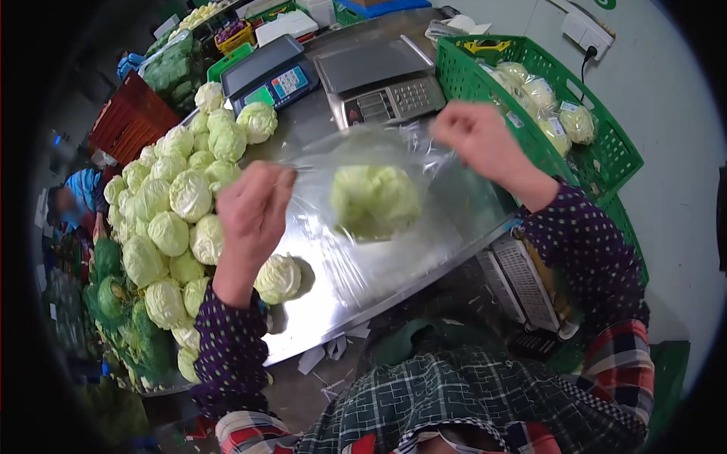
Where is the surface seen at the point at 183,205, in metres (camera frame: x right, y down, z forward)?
(-0.501, -0.036, 0.421)

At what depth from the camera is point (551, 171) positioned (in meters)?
0.372

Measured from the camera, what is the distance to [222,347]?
190 millimetres

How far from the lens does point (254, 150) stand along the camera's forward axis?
2.231 feet

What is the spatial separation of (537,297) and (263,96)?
134.9 cm

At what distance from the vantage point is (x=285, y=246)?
1.919 feet

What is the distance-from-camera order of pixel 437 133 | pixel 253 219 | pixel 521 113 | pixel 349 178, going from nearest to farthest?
1. pixel 253 219
2. pixel 437 133
3. pixel 349 178
4. pixel 521 113

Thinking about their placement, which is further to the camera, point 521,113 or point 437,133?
point 521,113

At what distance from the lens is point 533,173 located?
0.206 meters

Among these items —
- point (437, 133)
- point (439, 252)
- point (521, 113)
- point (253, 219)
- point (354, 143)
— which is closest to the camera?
point (253, 219)

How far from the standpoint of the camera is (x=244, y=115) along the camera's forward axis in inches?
22.12

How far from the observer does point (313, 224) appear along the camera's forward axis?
0.572 m

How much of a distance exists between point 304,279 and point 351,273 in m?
0.118

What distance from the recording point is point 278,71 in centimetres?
64.4

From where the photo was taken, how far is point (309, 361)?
114.8 centimetres

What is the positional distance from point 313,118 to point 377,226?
53.0 cm

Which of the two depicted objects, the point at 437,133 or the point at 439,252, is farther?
the point at 439,252

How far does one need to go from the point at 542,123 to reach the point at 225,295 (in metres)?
0.781

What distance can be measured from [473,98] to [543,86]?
0.951 ft

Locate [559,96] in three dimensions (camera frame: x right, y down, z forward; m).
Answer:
(0.613, -0.431, 0.545)

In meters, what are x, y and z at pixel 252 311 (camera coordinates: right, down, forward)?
(-0.148, 0.104, 0.219)

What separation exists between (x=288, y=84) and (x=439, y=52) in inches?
20.44
